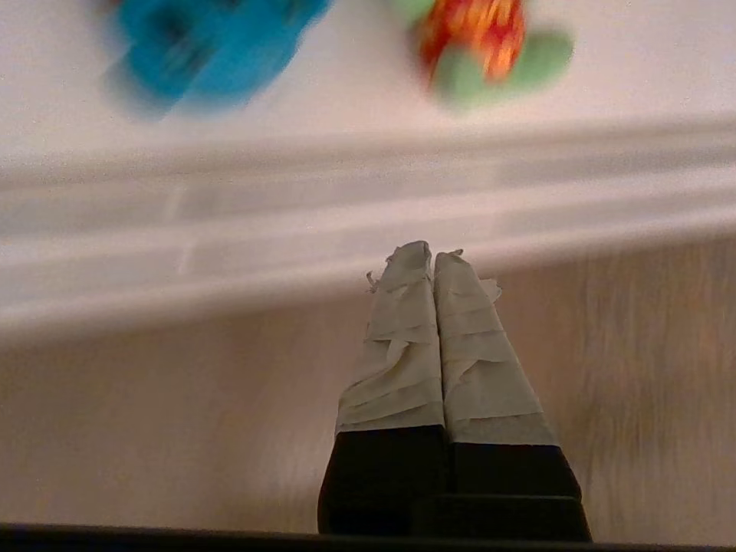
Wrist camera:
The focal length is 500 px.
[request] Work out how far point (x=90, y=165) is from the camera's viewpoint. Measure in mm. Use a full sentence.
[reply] From the viewpoint of this photo, point (x=90, y=165) is 353 mm away.
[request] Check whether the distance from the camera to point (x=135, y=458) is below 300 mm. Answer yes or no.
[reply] no
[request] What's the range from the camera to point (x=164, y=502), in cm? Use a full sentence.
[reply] Relative to the camera, point (x=164, y=502) sits at a depth of 47.8 cm.
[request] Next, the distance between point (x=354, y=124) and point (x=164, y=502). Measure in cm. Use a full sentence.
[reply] A string stretched from point (x=354, y=124) to point (x=164, y=502) would measure 39.3 cm.
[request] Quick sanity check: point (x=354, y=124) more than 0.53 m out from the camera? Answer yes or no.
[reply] no
